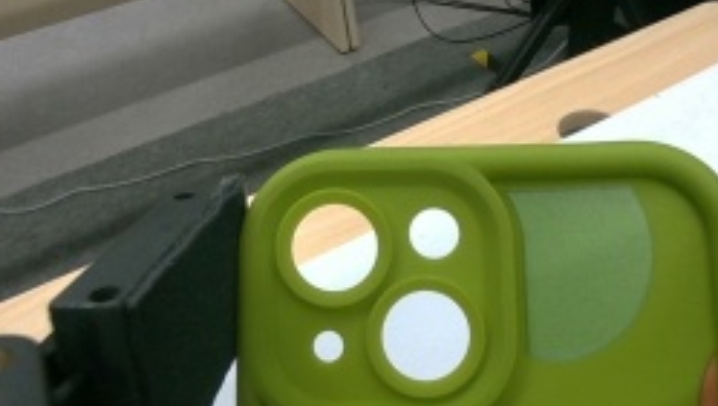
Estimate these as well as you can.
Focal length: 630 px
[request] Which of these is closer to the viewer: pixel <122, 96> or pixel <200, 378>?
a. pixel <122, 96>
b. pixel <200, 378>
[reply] b.
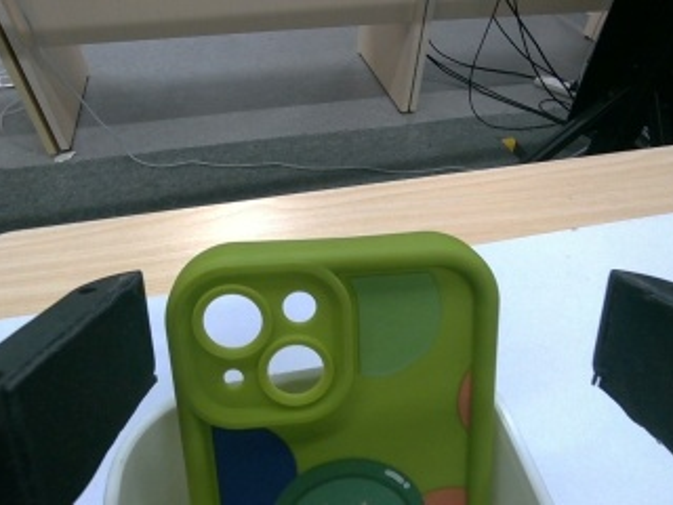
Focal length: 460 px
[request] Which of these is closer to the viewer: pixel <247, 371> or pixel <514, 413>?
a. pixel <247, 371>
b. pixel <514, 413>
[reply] a.
